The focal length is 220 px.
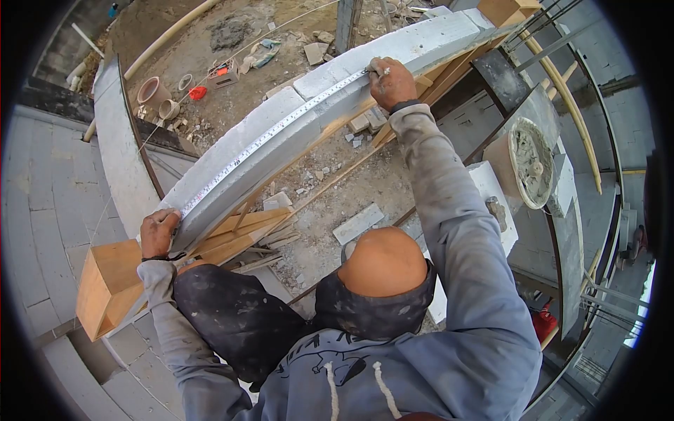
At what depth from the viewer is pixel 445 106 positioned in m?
1.774

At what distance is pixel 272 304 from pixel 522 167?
0.817 metres

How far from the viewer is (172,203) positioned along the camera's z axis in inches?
14.23

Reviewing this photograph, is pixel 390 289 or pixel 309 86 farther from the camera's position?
pixel 309 86

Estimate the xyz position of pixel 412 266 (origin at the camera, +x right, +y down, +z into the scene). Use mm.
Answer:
(95, 72, 233)

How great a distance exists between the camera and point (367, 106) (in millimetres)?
487

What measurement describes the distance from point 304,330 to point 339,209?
2.212 meters

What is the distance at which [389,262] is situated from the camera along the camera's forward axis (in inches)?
9.02

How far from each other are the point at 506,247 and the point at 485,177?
0.826ft

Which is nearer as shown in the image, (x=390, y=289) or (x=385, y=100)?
(x=390, y=289)

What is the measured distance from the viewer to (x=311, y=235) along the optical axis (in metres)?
2.626

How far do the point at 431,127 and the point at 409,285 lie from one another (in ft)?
0.773

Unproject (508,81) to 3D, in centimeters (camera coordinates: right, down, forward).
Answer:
(91.2, -63.8, 68.1)

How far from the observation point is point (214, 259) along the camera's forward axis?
1305mm

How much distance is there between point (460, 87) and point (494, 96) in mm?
809

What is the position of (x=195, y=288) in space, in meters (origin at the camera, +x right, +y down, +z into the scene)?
(-0.202, 0.123, 0.258)

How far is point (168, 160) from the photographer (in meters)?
1.771

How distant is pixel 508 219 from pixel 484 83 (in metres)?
0.702

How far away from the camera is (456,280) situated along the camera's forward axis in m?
0.227

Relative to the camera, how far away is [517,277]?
2060 mm
